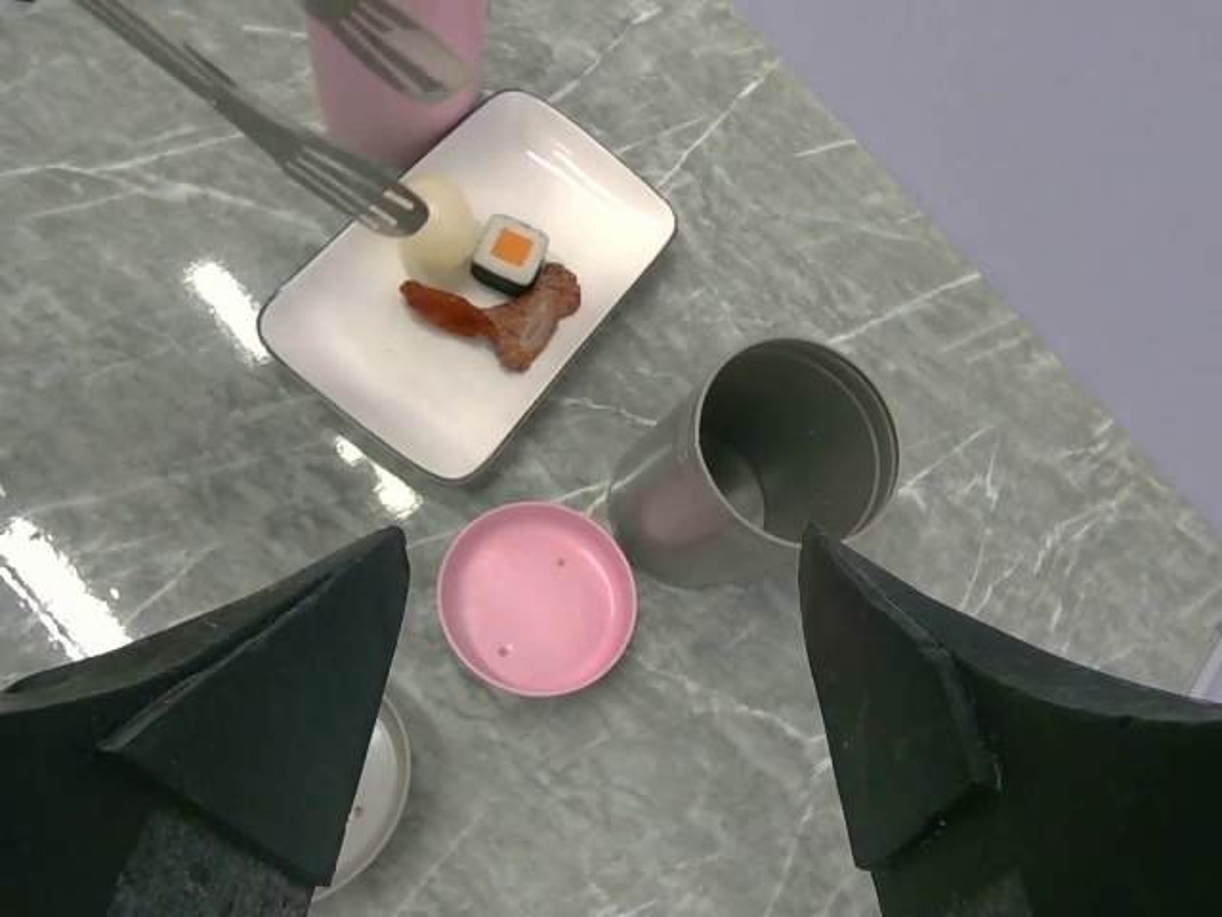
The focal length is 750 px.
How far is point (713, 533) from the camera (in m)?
0.356
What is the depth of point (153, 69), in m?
0.472
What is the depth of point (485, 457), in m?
0.432
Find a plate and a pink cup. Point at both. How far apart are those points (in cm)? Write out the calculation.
Plate: at (537, 591), depth ≈ 44.1 cm
Pink cup: at (388, 125), depth ≈ 46.5 cm
Gap across the image ≈ 30.1 cm
Depth gap = 46.5 - 44.1 = 2.4 cm
Distance = √(gap across the image² + depth gap²) = √(30.1² + 2.4²) = 30.2 cm
